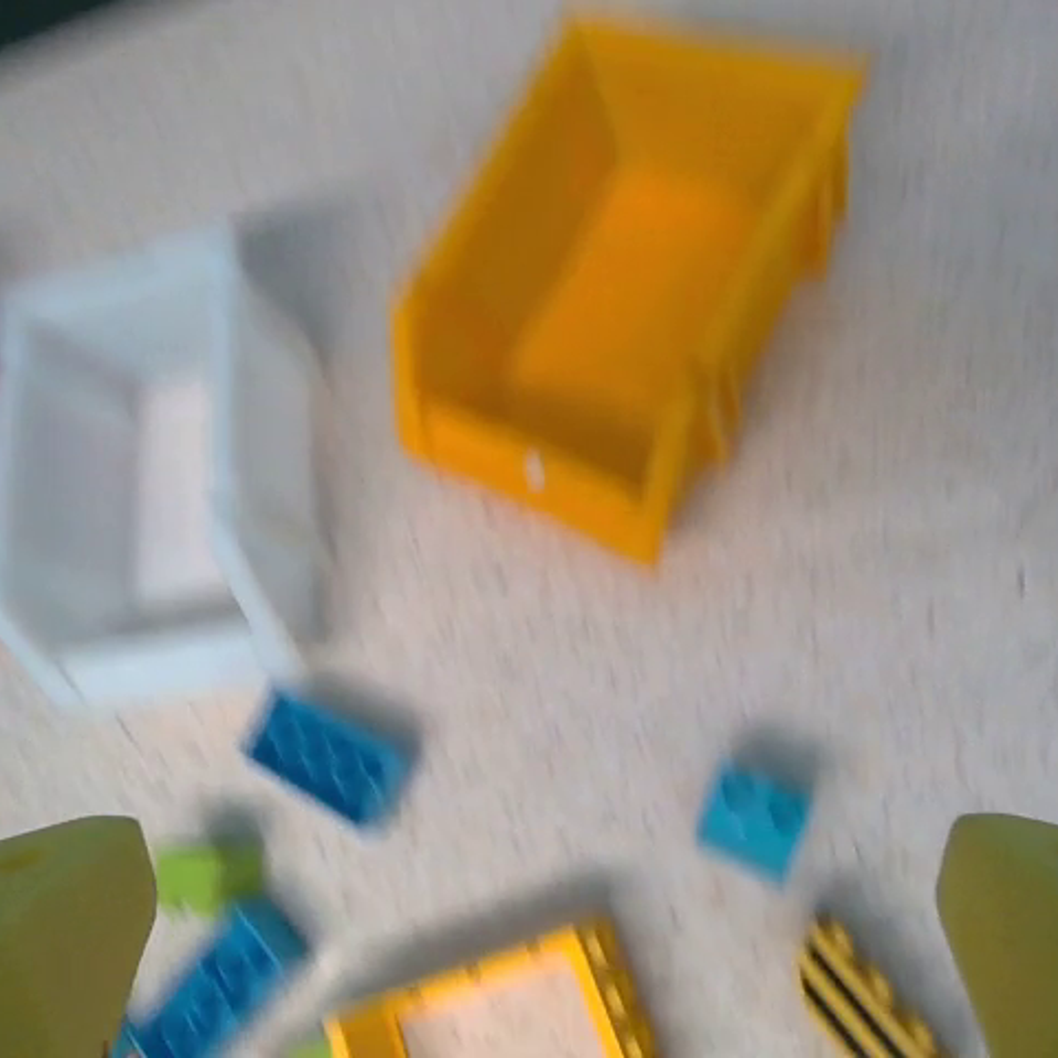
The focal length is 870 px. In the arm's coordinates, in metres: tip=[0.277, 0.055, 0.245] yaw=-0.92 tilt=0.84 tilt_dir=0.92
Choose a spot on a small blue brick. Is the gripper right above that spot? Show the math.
Small blue brick: at (754, 816)
Spot straight below the gripper: (728, 849)
Error right in the image ~ 0.010 m
Error up in the image ~ 0.010 m
Image right, in the arm's axes = (cos(yaw), sin(yaw)) = (cos(-0.92), sin(-0.92)) = (0.606, -0.796)
Image up, in the arm's axes = (-sin(yaw), cos(yaw)) = (0.796, 0.606)
Move = error right * image right + error up * image up = 0.010 * (0.606, -0.796) + 0.010 * (0.796, 0.606) = (0.014, -0.002) m
Target = tip + move = (0.277, 0.055) + (0.014, -0.002) = (0.291, 0.053) m
Length of the move = sqrt(0.014**2 + (-0.002)**2) = 0.014 m
Lined up (within 0.02 m)? 0.014 < 0.02, so yes
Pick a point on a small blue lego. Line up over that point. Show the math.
Small blue lego: at (258, 946)
Spot straight below the gripper: (728, 849)
Error right in the image ~ -0.177 m
Error up in the image ~ -0.034 m
Image right, in the arm's axes = (cos(yaw), sin(yaw)) = (cos(-0.92), sin(-0.92)) = (0.606, -0.796)
Image up, in the arm's axes = (-sin(yaw), cos(yaw)) = (0.796, 0.606)
Move = error right * image right + error up * image up = -0.177 * (0.606, -0.796) + (-0.034) * (0.796, 0.606) = (-0.134, 0.120) m
Target = tip + move = (0.277, 0.055) + (-0.134, 0.120) = (0.143, 0.175) m
Length of the move = sqrt((-0.134)**2 + 0.120**2) = 0.180 m
Already lined up (within 0.02 m)? 0.180 >= 0.02, so no
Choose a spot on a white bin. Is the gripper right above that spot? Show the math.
White bin: at (146, 563)
Spot straight below the gripper: (728, 849)
Error right in the image ~ -0.262 m
Error up in the image ~ 0.130 m
Image right, in the arm's axes = (cos(yaw), sin(yaw)) = (cos(-0.92), sin(-0.92)) = (0.606, -0.796)
Image up, in the arm's axes = (-sin(yaw), cos(yaw)) = (0.796, 0.606)
Move = error right * image right + error up * image up = -0.262 * (0.606, -0.796) + 0.130 * (0.796, 0.606) = (-0.055, 0.287) m
Target = tip + move = (0.277, 0.055) + (-0.055, 0.287) = (0.222, 0.342) m
Length of the move = sqrt((-0.055)**2 + 0.287**2) = 0.292 m
Lined up (within 0.02 m)? 0.292 >= 0.02, so no
